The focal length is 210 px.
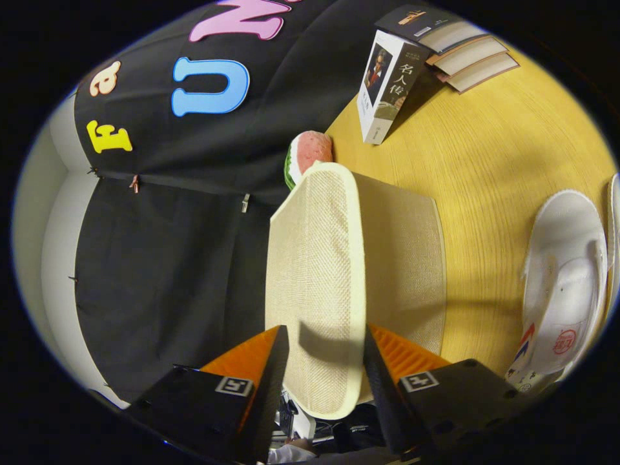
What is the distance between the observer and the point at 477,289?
0.162 metres

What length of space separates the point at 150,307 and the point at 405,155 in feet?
4.462

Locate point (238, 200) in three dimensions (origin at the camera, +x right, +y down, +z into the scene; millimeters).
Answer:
(-414, -214, 1170)

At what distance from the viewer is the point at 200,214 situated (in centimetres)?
109.3

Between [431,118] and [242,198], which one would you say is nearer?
[431,118]

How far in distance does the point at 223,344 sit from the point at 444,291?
3.747 ft

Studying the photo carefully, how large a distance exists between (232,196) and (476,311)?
1.236 metres

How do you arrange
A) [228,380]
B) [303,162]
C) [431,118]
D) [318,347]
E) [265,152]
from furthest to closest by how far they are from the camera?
[265,152], [303,162], [431,118], [318,347], [228,380]

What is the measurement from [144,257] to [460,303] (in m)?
1.360

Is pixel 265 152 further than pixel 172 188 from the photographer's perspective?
No

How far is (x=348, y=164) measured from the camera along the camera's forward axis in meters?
0.505

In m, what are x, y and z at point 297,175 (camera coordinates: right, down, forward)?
(-0.034, -0.168, 0.530)

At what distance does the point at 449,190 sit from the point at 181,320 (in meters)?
1.270

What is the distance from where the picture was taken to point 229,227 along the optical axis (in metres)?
1.121

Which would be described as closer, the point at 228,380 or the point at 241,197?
the point at 228,380

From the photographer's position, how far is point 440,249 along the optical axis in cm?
21.3

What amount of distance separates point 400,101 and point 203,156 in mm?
936

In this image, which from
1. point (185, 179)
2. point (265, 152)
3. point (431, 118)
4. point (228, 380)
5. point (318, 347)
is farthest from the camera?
point (185, 179)

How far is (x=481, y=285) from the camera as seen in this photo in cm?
15.9

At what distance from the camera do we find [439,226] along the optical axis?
22.5cm

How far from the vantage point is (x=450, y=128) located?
214mm

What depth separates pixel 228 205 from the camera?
114.9 cm

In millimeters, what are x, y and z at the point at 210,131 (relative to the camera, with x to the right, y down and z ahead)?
(-425, -493, 732)
